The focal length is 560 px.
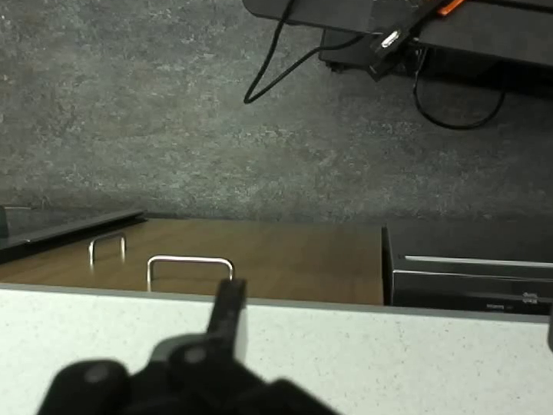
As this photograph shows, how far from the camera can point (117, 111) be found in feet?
5.031

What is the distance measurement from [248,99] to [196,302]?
90.8 centimetres

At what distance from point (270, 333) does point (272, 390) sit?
46.1 centimetres

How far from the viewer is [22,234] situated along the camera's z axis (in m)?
1.006

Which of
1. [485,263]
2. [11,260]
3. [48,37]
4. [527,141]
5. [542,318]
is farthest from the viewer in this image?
[48,37]

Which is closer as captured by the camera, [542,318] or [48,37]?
[542,318]

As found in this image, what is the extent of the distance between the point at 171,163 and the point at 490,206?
815 millimetres

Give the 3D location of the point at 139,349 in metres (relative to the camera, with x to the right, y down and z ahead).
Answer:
(-0.143, 0.148, 0.583)

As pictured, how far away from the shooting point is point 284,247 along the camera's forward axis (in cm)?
96.6

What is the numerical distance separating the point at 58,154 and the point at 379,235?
960 millimetres

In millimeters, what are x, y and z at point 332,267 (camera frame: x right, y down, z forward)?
(78, 84, 787)

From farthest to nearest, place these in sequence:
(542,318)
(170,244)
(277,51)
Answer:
(277,51), (170,244), (542,318)

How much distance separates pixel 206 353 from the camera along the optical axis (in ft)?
0.379

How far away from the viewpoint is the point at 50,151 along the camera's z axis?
159.4 cm

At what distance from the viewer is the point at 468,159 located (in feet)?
4.366

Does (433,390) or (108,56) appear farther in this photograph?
(108,56)

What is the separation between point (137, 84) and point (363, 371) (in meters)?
1.181

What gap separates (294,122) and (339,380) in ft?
3.153

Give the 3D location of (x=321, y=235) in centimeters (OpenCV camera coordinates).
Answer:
(9.0, 5.6, 112.4)

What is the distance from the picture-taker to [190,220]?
1.466 metres

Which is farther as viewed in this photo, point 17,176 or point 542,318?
point 17,176

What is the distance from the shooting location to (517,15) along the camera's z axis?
0.484 m

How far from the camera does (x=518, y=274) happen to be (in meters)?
0.582
